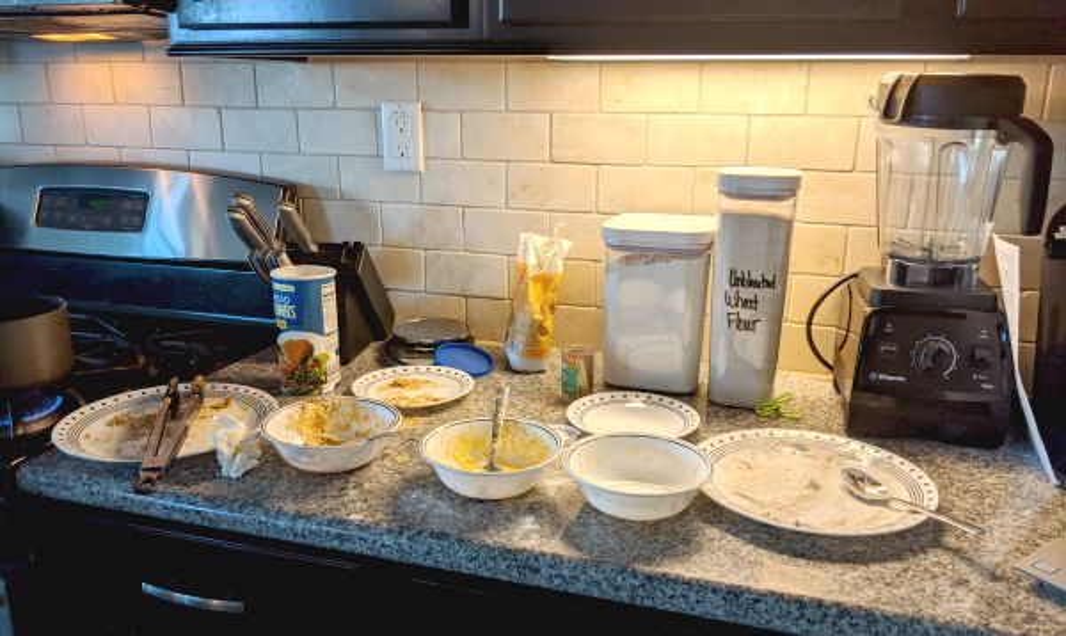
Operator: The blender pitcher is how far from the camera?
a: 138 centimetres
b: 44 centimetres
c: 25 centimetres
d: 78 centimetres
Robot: a: 138 centimetres
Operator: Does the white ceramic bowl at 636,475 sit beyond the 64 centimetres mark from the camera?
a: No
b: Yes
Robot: b: Yes
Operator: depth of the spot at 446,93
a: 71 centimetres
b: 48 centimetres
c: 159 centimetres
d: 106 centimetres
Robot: c: 159 centimetres
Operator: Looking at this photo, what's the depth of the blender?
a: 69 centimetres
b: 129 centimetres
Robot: b: 129 centimetres
